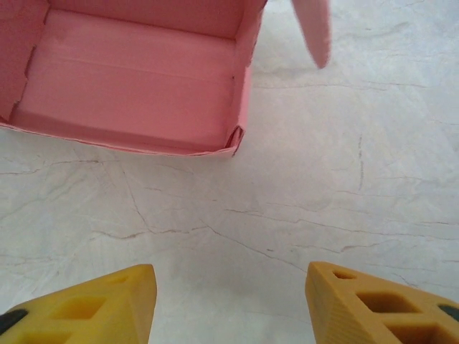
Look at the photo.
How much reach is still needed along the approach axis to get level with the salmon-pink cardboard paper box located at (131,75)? About 5.7 in, forward only.
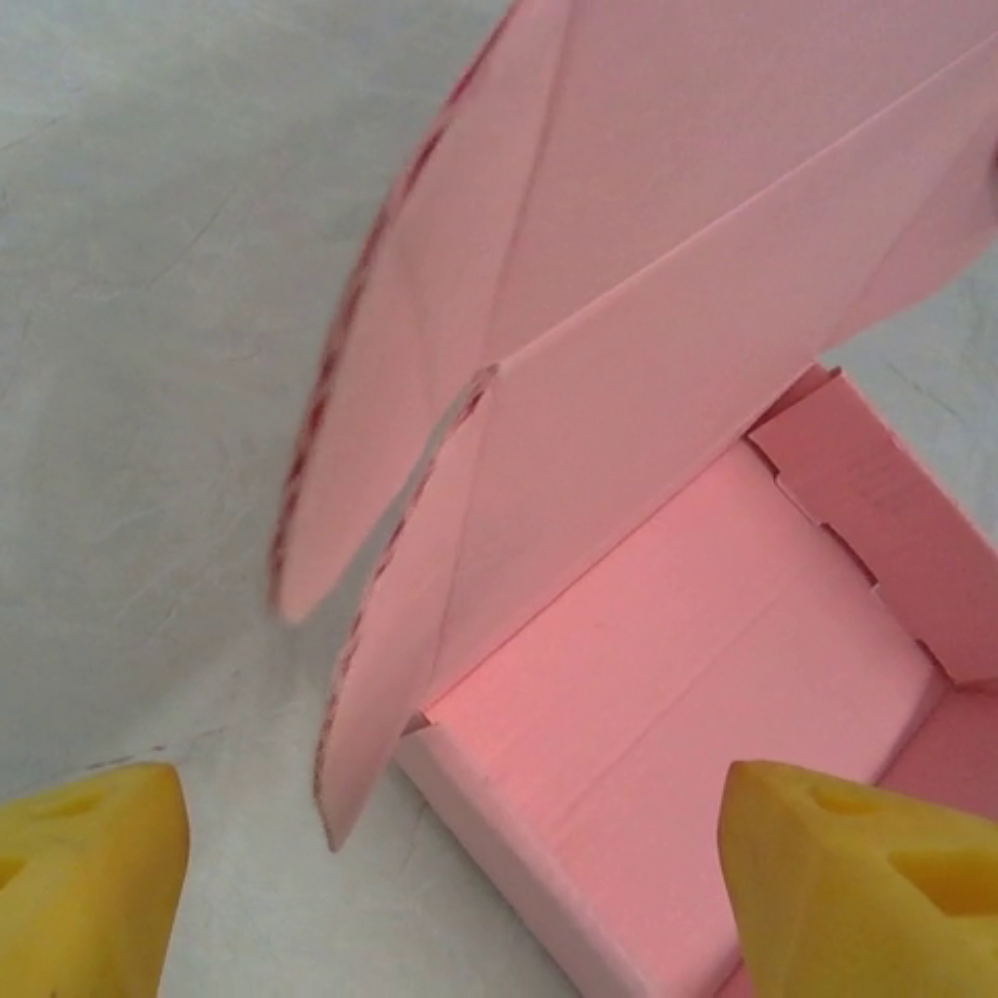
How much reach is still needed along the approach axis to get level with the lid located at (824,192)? About 2.7 in, forward only.
